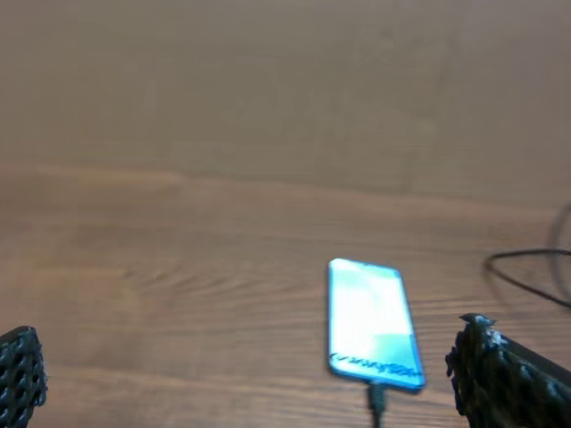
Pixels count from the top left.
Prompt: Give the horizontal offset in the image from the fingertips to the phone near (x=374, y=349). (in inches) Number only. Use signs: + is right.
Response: 4.6

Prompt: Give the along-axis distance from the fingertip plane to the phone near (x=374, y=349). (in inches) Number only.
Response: 7.1

